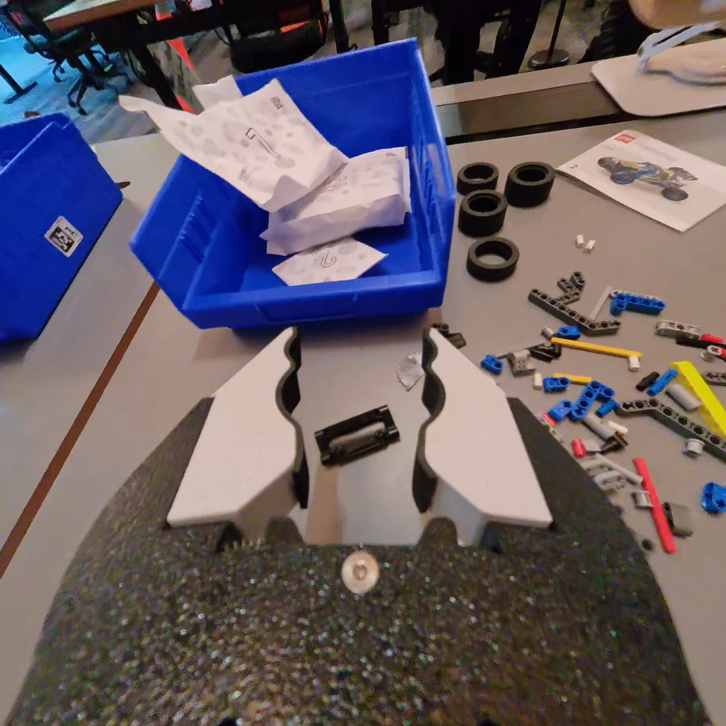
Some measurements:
(1) By what amount is the surface at column 629, row 136 deeper than the surface at column 339, row 504?
[A] 5.1 in [B] 7.3 in
Solution: A
(2) Tell me how far it is between the surface at column 3, row 31 and the surface at column 559, row 106.
[A] 258.4 in [B] 152.0 in
Solution: A
(3) between the surface at column 316, row 430 and the surface at column 3, row 31 which is further from camera
[A] the surface at column 3, row 31 [B] the surface at column 316, row 430
Solution: A
(4) Tell me how far into the scene the surface at column 559, row 106 sits, measured from the camera.
[A] 28.0 in [B] 15.5 in
Solution: B
(5) quick q: the surface at column 382, row 538 farther from cam than the surface at column 57, row 328?
[A] No [B] Yes
Solution: A
(6) how far is it the surface at column 382, row 538 to the surface at column 629, row 136
[A] 11.8 in [B] 28.7 in [C] 18.4 in [D] 7.5 in
Solution: C
(7) what's the real distance the surface at column 339, row 504 to the surface at column 316, row 430
[A] 1.0 in [B] 2.1 in [C] 0.7 in [D] 1.5 in
Solution: B
